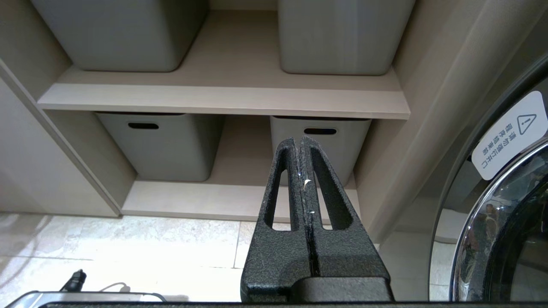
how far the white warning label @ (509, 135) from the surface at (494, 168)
0.036 meters

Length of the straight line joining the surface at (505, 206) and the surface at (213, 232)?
0.711 meters

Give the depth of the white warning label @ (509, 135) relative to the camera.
0.267 meters

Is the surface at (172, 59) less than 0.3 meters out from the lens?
No

